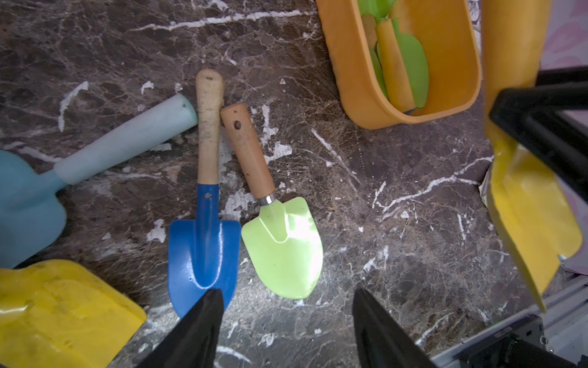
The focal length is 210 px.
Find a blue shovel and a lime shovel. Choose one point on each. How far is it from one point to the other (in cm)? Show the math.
Blue shovel: pixel (205, 239), depth ≈ 18.4 cm
Lime shovel: pixel (282, 242), depth ≈ 21.2 cm
Difference across the image ≈ 6.9 cm
Depth difference = 21.2 - 18.4 = 2.8 cm
Distance = √(difference across the image² + depth difference²) = √(6.9² + 2.8²) = 7.4 cm
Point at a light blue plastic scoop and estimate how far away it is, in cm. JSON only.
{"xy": [46, 215], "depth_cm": 15.0}
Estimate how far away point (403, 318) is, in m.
0.264
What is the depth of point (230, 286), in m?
0.193
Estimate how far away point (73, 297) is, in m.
0.157
